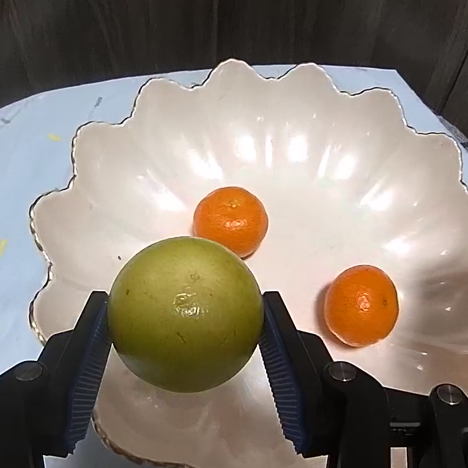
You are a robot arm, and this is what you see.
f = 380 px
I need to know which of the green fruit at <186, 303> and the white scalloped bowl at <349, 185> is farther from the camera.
The white scalloped bowl.
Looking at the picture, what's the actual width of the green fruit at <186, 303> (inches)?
1.6 inches.
